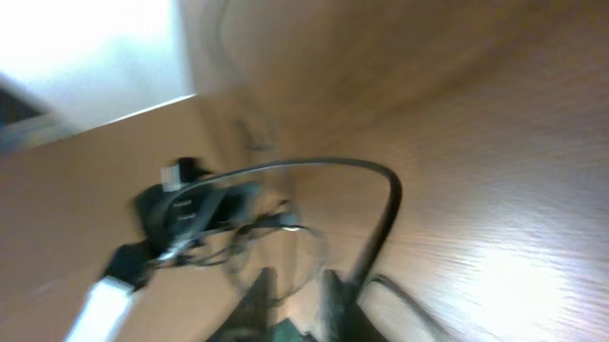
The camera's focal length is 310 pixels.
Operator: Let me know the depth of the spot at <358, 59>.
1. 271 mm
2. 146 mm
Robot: 2
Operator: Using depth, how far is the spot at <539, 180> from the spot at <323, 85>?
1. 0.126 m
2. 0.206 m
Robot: 1
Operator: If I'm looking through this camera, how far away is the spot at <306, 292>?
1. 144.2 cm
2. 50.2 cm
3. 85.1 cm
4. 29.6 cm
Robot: 2
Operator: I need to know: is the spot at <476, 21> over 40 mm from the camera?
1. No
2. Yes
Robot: 2
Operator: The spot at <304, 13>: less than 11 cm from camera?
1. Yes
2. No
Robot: 2
